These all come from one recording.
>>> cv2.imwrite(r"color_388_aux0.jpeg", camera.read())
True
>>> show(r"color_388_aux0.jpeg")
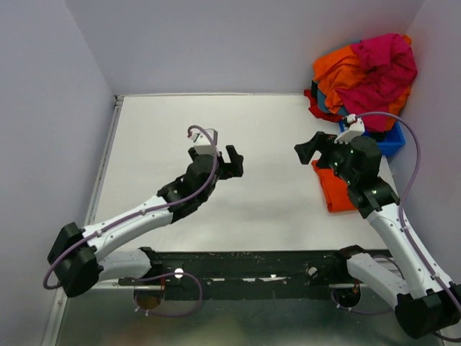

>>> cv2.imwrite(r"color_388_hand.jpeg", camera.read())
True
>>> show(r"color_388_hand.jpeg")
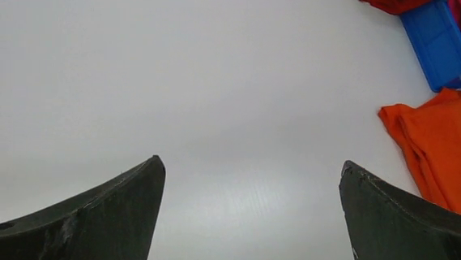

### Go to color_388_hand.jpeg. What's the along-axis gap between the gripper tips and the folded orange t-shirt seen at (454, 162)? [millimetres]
175 mm.

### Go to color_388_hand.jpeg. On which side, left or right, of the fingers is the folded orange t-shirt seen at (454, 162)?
Right.

